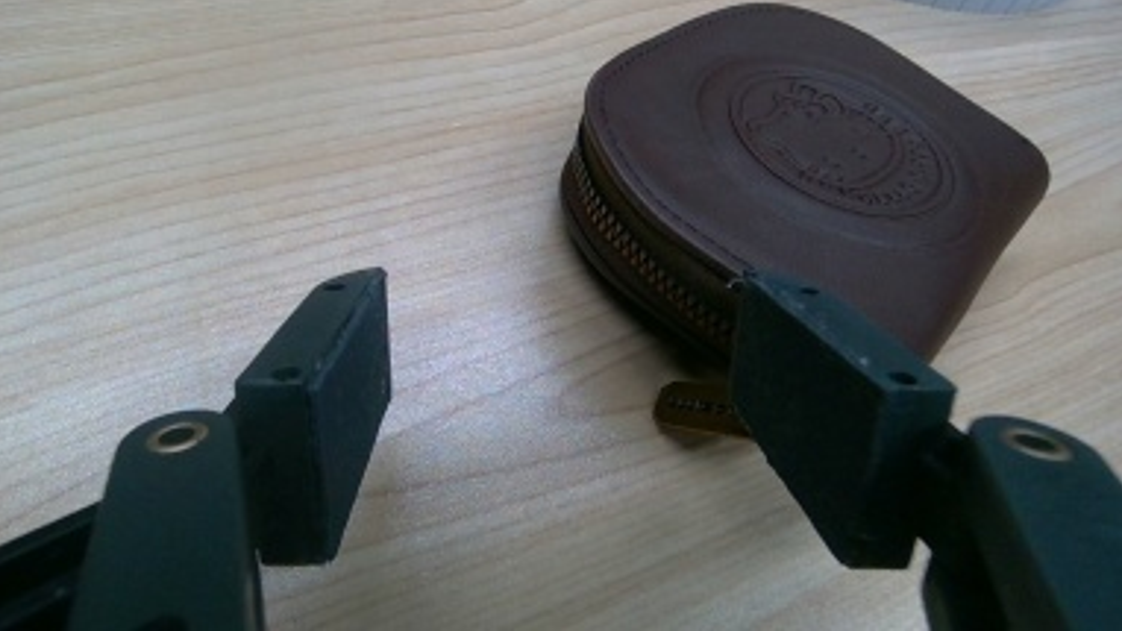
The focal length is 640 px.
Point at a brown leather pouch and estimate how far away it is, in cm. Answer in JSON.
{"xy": [779, 154], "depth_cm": 12.9}
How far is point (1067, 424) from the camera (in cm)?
13.9
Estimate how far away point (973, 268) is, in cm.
12.3
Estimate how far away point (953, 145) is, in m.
0.14
